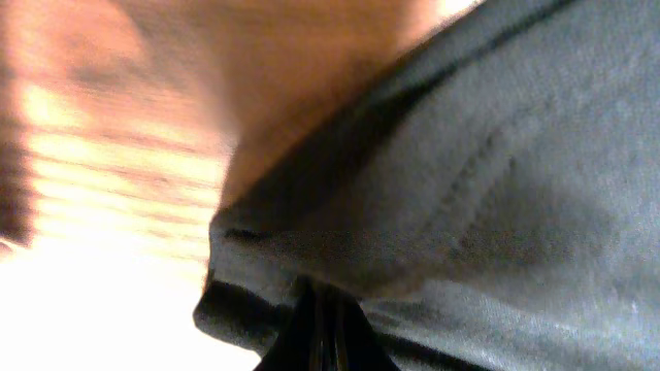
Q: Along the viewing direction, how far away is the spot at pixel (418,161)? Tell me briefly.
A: Looks like 65 mm.
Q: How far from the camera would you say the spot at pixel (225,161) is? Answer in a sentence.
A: The depth is 68 mm.
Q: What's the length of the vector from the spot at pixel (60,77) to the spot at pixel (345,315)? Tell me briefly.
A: Roughly 74 mm.
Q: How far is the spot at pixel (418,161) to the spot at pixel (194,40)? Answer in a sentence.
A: I'd say 44 mm.
